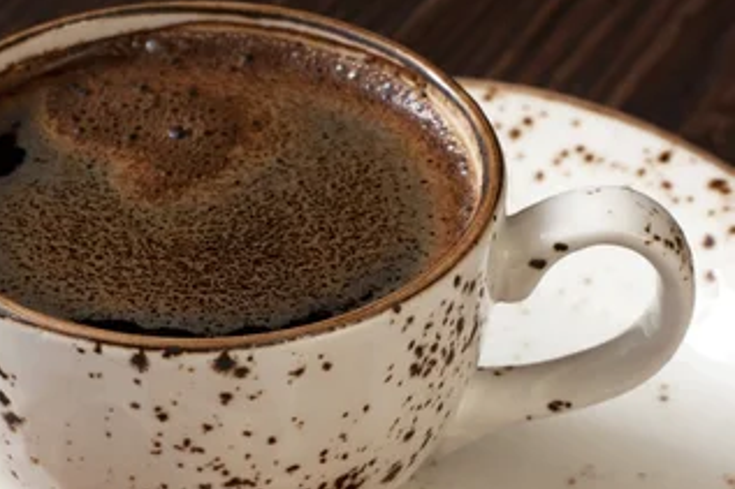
[request] How far is the cup handle from where the picture was taken?
[reply] From the lens, the cup handle is about 0.434 m away.
[request] How far is the white speckled coffee cup from where the picture was taken?
[reply] From the lens, the white speckled coffee cup is about 0.394 m away.
[request] How far is the spot at x=457, y=276 from where the picture was taken?
[reply] From the lens, the spot at x=457, y=276 is about 0.401 m away.
[request] How far is the spot at x=230, y=395 from where the picture was taken?
[reply] From the lens, the spot at x=230, y=395 is about 0.393 m away.
[request] How far is the spot at x=376, y=59 from where the picture was taken?
[reply] From the lens, the spot at x=376, y=59 is about 0.447 m away.
